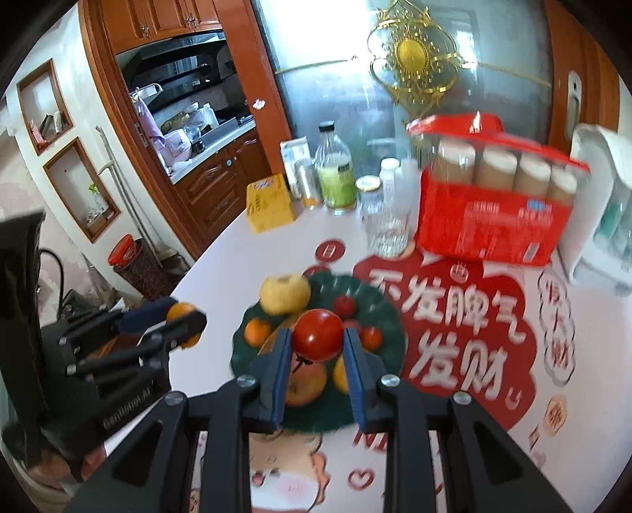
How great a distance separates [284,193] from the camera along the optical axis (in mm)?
544

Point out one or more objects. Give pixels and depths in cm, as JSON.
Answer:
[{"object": "red tomato", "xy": [317, 334], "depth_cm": 11.2}, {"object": "small orange", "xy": [257, 332], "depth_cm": 32.6}, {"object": "apple", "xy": [306, 385], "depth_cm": 24.7}]

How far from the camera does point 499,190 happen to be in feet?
0.82

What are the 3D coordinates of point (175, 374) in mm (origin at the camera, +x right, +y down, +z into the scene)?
(-247, 179, 342)

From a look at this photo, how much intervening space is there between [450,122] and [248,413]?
37.6 centimetres

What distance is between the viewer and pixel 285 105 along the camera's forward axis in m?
0.48

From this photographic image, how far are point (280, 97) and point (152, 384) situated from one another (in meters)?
0.59

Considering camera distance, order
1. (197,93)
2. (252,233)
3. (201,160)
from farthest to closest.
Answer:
(197,93) > (201,160) > (252,233)

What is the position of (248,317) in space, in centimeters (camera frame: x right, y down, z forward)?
(-10.7, 7.1, 36.2)

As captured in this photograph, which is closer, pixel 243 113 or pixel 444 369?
pixel 444 369

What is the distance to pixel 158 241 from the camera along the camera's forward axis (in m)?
1.29

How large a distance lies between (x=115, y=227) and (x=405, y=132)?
156.4 centimetres

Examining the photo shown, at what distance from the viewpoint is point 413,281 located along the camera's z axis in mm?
372

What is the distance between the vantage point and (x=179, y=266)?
4.479 feet

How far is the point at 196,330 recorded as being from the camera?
0.15 metres

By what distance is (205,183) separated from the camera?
125.5 cm

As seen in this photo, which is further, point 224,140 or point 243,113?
point 243,113

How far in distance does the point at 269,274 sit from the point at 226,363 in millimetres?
183
